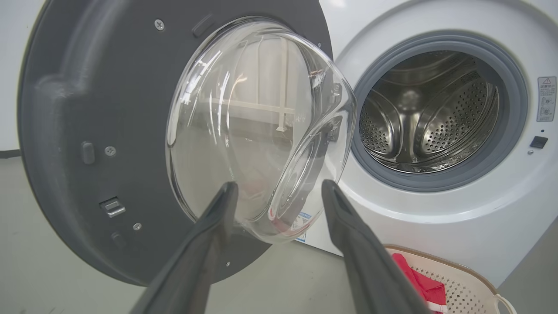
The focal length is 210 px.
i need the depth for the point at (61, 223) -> 13.7 centimeters, roughly.
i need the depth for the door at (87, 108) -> 13.2 centimeters, roughly.
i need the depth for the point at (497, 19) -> 33.8 centimeters, roughly.
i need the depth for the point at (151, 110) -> 16.4 centimeters, roughly.
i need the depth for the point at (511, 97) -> 37.0 centimeters, roughly.
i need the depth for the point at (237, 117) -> 20.2 centimeters, roughly.
